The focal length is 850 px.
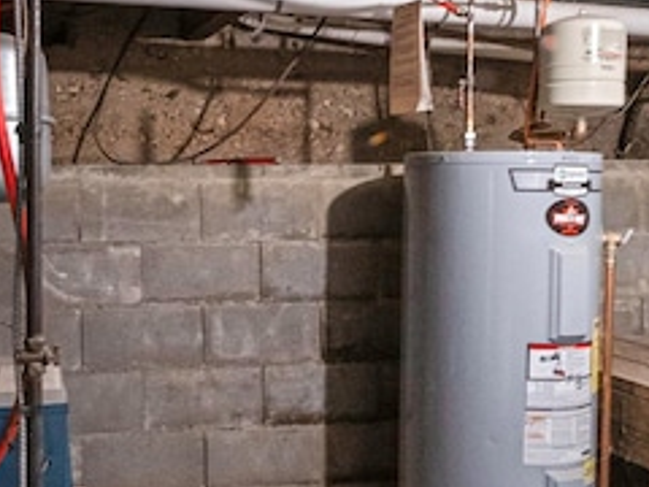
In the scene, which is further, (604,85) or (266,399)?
(266,399)

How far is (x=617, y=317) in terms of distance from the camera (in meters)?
3.16

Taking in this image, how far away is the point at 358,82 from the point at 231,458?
4.52 ft

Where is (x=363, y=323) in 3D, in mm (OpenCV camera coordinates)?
(113, 265, 2819)

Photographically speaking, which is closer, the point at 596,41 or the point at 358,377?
the point at 596,41

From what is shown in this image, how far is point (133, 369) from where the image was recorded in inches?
98.9

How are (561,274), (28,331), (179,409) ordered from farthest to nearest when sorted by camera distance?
(179,409) → (561,274) → (28,331)

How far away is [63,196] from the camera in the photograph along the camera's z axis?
2423mm

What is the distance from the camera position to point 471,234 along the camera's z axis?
7.10 feet

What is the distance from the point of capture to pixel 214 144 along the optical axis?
2.90 m

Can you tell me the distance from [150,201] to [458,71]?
1291mm

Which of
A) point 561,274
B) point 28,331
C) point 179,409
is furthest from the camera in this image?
point 179,409

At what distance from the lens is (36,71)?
4.21 ft

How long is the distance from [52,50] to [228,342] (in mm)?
1090

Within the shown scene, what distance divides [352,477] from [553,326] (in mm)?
967

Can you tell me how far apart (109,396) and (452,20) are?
143 cm

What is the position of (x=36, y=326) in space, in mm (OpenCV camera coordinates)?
(-455, 129, 1272)

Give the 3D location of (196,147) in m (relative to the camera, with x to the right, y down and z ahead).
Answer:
(-0.45, -0.32, 2.88)

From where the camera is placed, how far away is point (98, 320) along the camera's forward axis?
2.47 metres

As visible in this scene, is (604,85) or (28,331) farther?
(604,85)

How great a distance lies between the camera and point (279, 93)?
298cm

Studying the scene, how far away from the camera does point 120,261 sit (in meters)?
2.50

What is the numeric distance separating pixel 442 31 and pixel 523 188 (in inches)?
27.3
